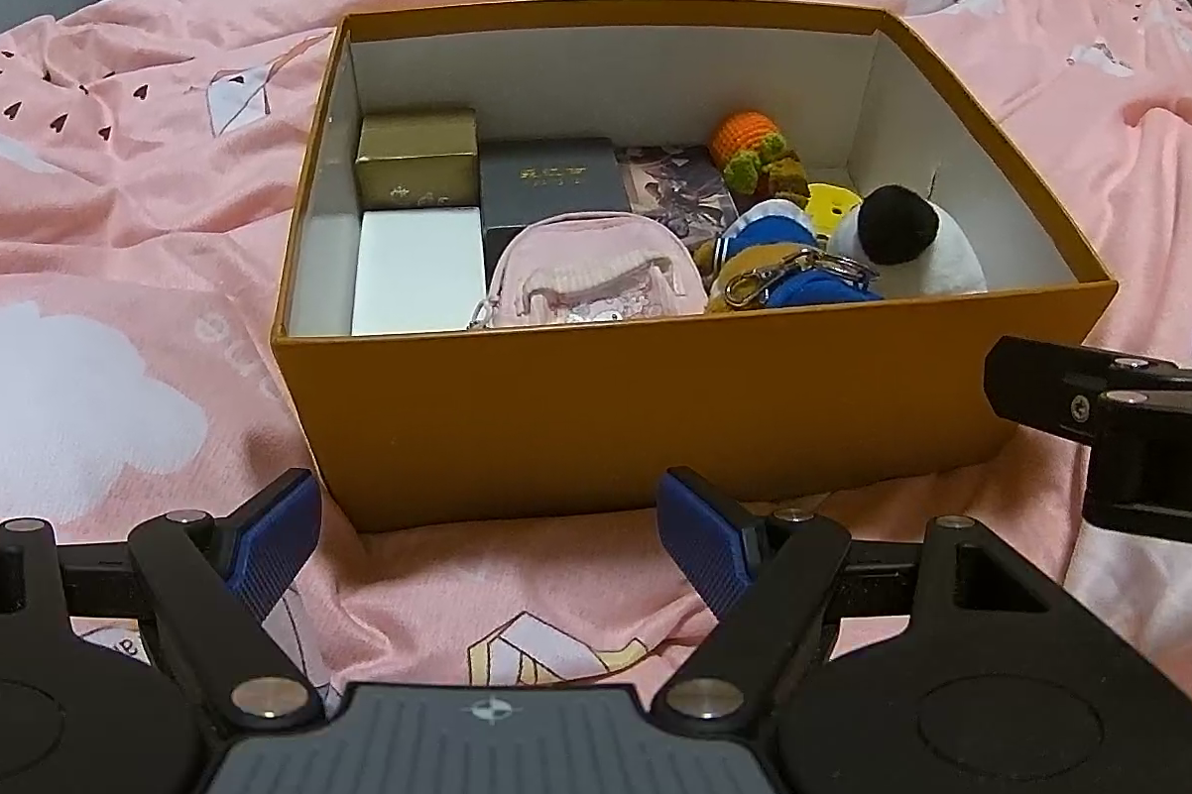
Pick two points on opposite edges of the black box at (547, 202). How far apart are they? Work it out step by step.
Physical size ≈ 7.2 cm
Opposite edges: (480, 210), (625, 194)
Size in the image = √((625 - 480)² + (210 - 194)²) = 146 px
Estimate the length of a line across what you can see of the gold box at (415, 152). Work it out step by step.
Physical size ≈ 5.0 cm
Opposite edges: (414, 113), (417, 209)
Size in the image = √((417 - 414)² + (209 - 113)²) = 96 px
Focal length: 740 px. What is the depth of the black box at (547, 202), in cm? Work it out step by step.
Distance = focal length · physical size / size in the image = 740 · 7.2 / 146 = 36.5 cm
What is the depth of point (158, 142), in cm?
45.4
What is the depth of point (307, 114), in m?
0.44
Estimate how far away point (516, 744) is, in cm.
5.5
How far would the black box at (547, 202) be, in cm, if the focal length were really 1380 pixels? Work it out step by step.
Distance = focal length · physical size / size in the image = 1380 · 7.2 / 146 = 68.1 cm
